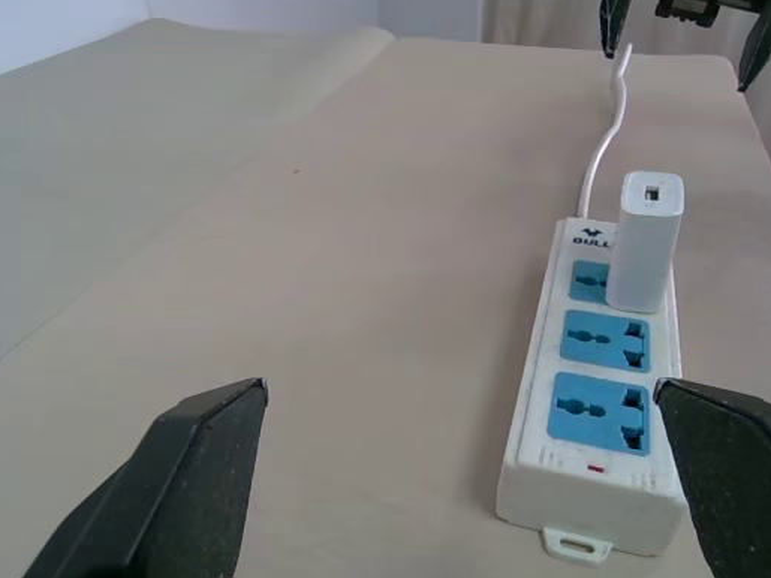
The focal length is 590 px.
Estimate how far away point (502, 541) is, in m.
0.204
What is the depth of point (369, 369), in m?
0.270
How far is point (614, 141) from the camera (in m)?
0.459
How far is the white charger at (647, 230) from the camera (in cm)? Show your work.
Real span ≈ 5.4 cm
Edge pixels: (635, 312), (657, 173)
Span in the image = √((657 − 635)² + (312 − 173)²) = 141 px
Depth = focal length × real span ÷ span in the image = 590 × 5.4 ÷ 141 = 22.6 cm
